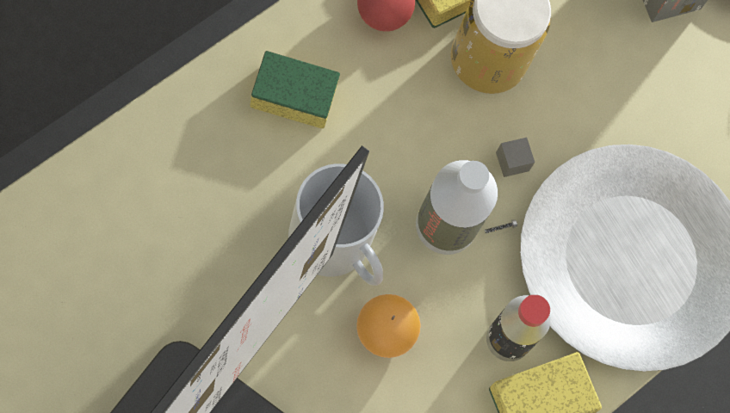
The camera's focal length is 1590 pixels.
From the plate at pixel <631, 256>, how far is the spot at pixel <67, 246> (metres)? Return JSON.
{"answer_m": 0.61}

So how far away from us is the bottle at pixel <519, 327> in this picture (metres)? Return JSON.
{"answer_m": 1.59}

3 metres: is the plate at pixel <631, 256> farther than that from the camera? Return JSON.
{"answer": false}

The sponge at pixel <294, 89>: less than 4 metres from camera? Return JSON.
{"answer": true}

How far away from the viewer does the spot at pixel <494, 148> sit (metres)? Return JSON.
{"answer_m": 1.77}

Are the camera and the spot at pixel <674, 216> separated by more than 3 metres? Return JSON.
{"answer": false}

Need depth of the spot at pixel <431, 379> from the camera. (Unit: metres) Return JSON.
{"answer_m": 1.68}

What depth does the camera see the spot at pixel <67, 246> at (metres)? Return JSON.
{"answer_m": 1.67}

